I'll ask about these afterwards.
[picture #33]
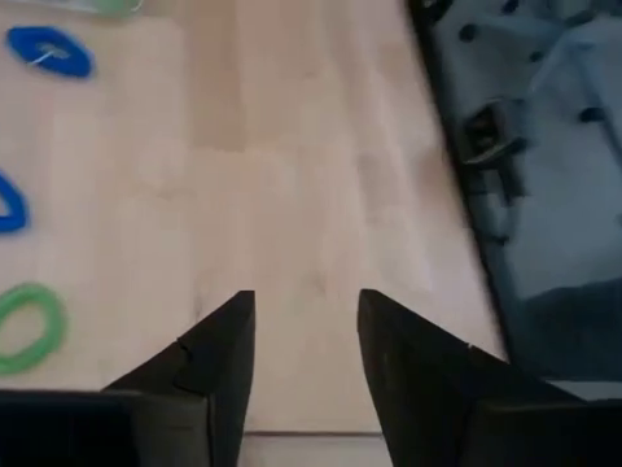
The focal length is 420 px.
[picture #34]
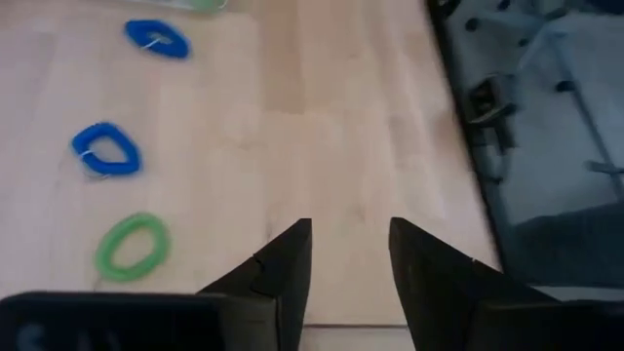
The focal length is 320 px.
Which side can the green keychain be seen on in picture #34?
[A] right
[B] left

[B]

